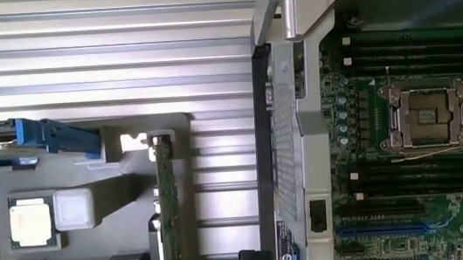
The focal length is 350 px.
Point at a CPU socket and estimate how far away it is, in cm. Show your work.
Location: (427, 119)
Opposite edges: (425, 84), (428, 151)
Apparent span = √((428 - 425)² + (151 - 84)²) = 67 px
Physical span ≈ 7.0 cm
Distance from the camera = focal length × physical span / apparent span = 350 × 7.0 / 67 = 36.6 cm
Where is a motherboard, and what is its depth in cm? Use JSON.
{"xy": [416, 101], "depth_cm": 35.7}
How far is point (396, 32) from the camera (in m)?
0.356
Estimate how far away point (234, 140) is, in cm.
37.9
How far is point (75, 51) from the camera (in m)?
0.378
